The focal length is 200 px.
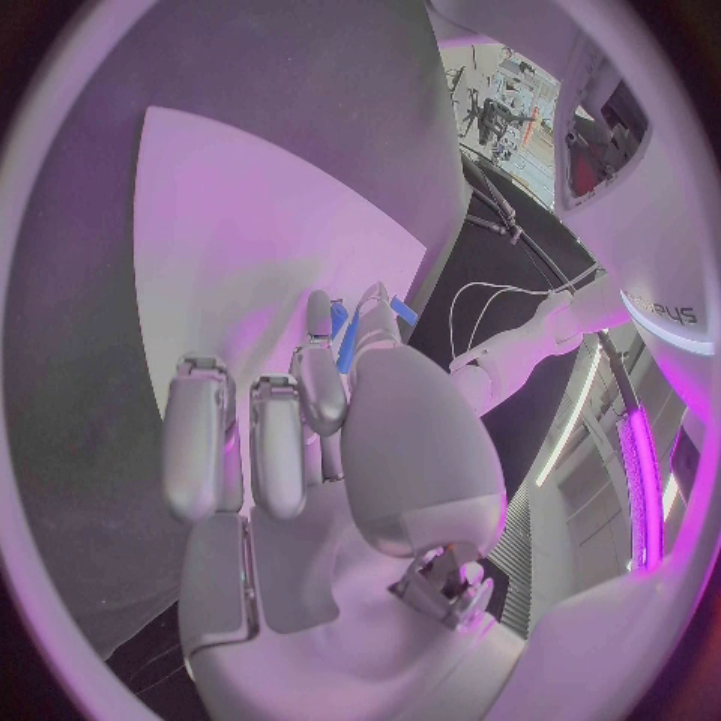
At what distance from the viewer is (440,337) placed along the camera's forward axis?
2.782ft

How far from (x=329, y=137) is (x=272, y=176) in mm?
41

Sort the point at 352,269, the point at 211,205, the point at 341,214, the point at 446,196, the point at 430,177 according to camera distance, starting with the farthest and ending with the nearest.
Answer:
the point at 446,196 → the point at 430,177 → the point at 352,269 → the point at 341,214 → the point at 211,205

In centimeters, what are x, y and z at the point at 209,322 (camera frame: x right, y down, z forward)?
(-7.1, -1.5, 8.6)

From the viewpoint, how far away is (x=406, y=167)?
163 mm

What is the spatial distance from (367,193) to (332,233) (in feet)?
0.14

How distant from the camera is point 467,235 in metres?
0.70

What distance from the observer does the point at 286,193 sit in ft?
0.28

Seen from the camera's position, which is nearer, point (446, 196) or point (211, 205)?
point (211, 205)

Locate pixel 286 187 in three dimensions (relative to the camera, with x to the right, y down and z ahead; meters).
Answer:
(-0.034, -0.070, 0.085)

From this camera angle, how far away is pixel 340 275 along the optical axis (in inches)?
6.41

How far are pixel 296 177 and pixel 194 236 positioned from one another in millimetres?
55

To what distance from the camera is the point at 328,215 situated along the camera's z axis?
11.8 cm

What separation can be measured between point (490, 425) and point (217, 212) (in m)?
1.20

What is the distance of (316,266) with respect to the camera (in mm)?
133

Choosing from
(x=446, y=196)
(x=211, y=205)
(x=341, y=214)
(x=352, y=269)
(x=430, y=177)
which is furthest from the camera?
(x=446, y=196)

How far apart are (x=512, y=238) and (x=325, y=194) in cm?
79.4

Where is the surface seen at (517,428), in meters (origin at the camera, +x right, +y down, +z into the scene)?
(0.877, 0.292, 0.858)

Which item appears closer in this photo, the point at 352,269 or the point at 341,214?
the point at 341,214

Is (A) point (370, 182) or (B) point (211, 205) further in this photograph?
(A) point (370, 182)

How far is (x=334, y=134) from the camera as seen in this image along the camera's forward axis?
0.289 ft

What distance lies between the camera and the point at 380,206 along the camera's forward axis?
16.2 cm

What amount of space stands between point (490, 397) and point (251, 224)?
1.435 ft
